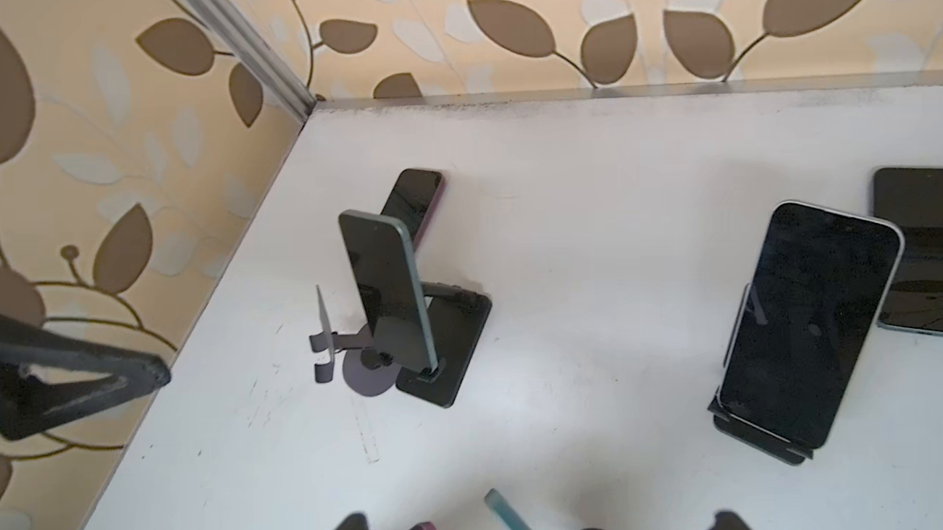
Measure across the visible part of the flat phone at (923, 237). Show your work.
Actual span ≈ 14.8 cm
Edges: (919, 167), (930, 333)
Span in the image = √((930 − 919)² + (333 − 167)²) = 166 px
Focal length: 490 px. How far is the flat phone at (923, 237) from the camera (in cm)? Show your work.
Distance from the camera = focal length × actual span / span in the image = 490 × 14.8 / 166 = 43.7 cm
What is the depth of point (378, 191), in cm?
66.3
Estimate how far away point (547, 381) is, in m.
0.47
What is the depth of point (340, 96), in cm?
77.0
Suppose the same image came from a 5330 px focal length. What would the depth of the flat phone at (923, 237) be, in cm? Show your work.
Distance from the camera = focal length × actual span / span in the image = 5330 × 14.8 / 166 = 475.2 cm
